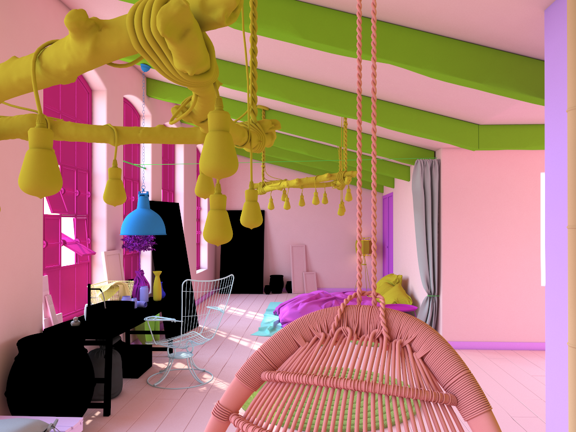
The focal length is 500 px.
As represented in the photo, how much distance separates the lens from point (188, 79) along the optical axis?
3.80ft

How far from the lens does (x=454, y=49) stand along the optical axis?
3.61 m

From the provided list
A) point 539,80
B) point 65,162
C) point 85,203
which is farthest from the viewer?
point 85,203

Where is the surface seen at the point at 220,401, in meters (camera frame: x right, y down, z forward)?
(-0.17, 0.44, 1.21)

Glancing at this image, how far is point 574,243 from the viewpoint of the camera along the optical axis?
2.12 metres

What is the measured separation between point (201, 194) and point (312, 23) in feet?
6.22

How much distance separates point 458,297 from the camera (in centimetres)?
726

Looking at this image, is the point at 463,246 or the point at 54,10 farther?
the point at 463,246

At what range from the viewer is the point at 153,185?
8178mm

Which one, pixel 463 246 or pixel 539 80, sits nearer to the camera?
pixel 539 80

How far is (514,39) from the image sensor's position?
3380 mm

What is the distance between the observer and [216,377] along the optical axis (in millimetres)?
5906

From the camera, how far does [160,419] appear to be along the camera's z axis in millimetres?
4643

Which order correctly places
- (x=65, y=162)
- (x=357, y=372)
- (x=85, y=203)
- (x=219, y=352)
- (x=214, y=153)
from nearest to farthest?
(x=357, y=372), (x=214, y=153), (x=65, y=162), (x=85, y=203), (x=219, y=352)

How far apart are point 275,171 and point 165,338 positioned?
658 cm

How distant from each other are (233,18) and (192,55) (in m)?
0.12

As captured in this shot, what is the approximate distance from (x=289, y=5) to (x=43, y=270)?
3.67 m

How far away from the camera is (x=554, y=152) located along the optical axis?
9.24ft

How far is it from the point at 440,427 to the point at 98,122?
17.2ft

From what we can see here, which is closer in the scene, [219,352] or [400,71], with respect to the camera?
[400,71]

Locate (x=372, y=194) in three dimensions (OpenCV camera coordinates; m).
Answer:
(0.22, -0.07, 1.28)

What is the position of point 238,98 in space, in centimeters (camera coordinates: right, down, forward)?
(-75, -188, 760)

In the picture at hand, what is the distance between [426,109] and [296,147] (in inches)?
172
